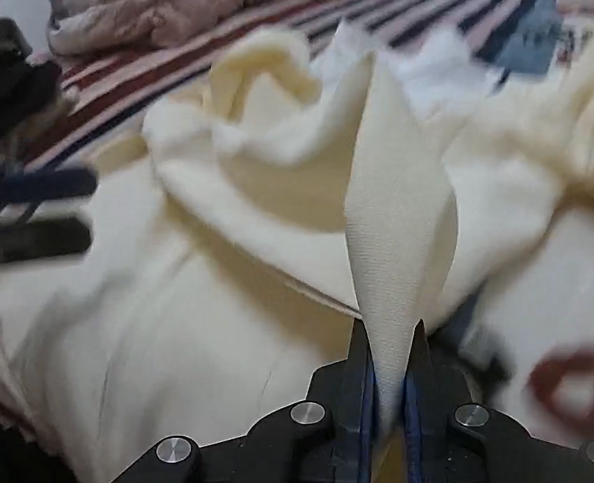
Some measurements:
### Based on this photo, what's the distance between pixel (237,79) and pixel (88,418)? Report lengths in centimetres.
25.0 centimetres

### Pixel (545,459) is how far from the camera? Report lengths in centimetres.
5.7 centimetres

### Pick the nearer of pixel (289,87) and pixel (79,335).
pixel (79,335)

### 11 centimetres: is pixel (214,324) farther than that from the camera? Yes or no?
yes

